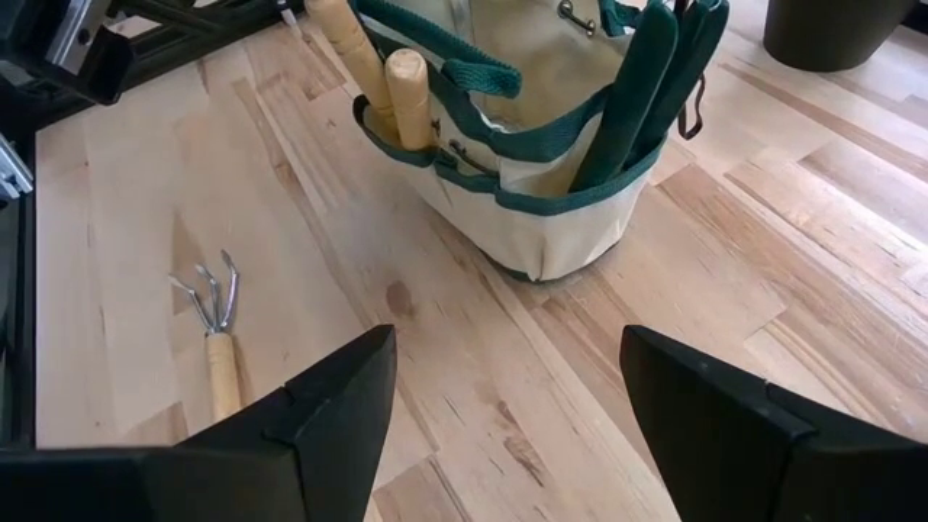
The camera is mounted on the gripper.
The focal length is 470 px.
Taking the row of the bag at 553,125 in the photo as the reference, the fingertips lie below it.
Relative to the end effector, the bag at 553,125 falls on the right.
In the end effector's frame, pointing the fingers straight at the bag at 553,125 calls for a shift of 2.3 cm to the right and 4.0 cm up.
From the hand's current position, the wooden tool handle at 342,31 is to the left.
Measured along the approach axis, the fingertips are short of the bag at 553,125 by 10.8 cm.
